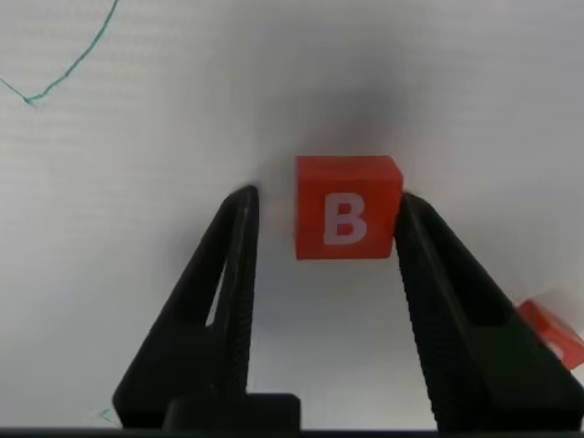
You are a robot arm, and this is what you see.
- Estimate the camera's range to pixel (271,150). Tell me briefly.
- 12.1 centimetres or so.
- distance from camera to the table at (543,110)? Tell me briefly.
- Depth: 11.8 centimetres.
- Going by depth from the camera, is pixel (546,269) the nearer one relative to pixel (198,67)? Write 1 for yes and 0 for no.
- 0
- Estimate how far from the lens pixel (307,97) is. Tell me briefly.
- 11.3 centimetres, roughly.
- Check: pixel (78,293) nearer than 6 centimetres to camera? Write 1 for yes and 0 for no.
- 0
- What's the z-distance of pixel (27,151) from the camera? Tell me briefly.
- Around 11.7 centimetres.
